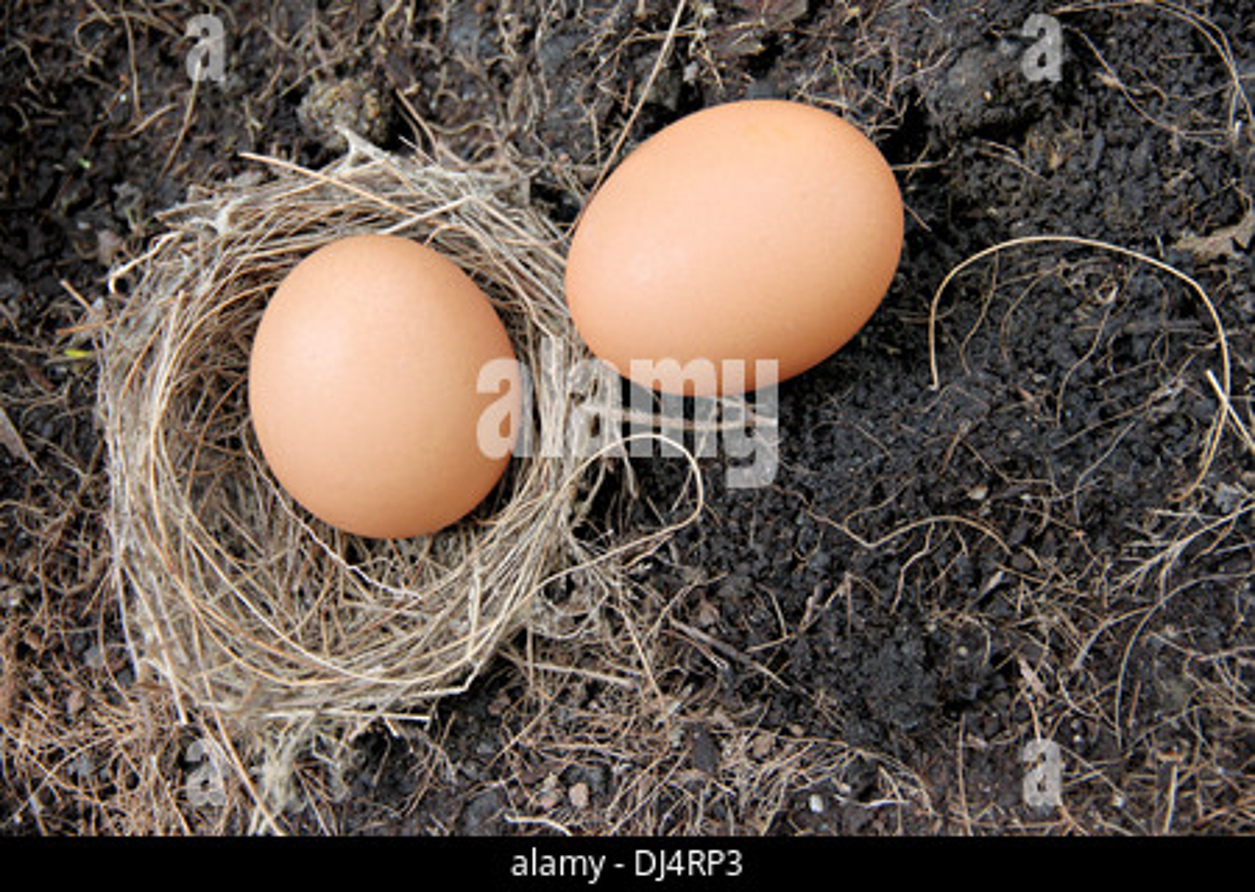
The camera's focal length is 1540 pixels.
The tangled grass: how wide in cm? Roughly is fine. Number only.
9

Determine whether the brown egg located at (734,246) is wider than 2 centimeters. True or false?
true

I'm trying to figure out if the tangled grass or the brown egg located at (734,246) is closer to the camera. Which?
brown egg

